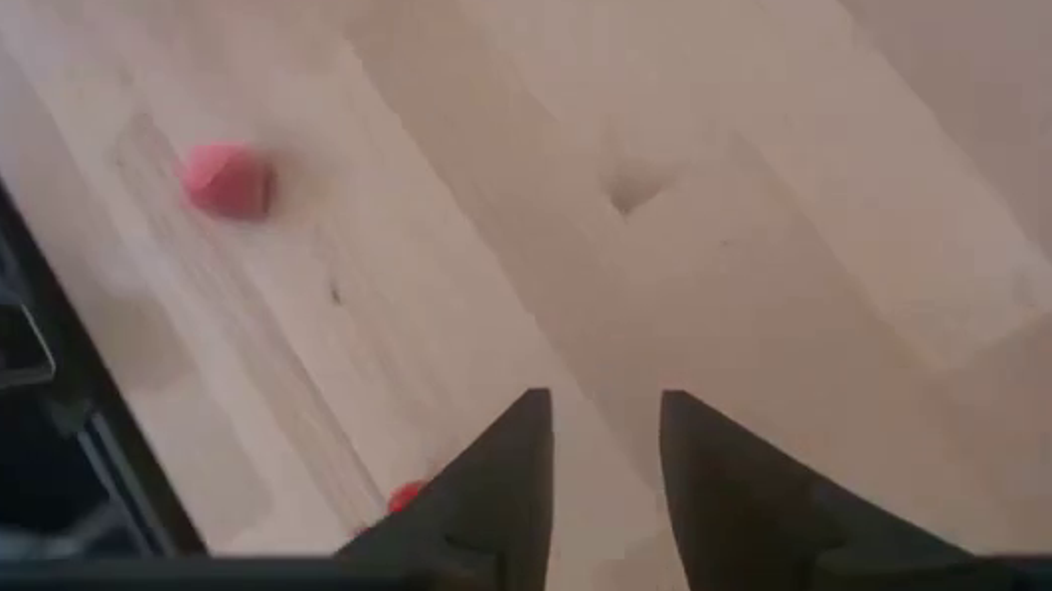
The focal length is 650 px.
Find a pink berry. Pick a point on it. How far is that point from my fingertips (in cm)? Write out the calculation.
Where the fingertips would meet: at (621, 423), depth ≈ 10.9 cm
Pink berry: at (225, 180), depth ≈ 24.9 cm
Forward = object depth - fingertip depth = 24.9 - 10.9 = 14.0 cm
Right of the fingertips ≈ -14.0 cm
Down from the fingertips ≈ -7.0 cm
Total distance = √(forward² + right² + down²) = √(14.0² + (-14.0)² + (-7.0)²) = 21.0 cm
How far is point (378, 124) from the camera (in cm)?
25.0
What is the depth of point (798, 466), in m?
0.072
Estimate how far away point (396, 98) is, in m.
0.248
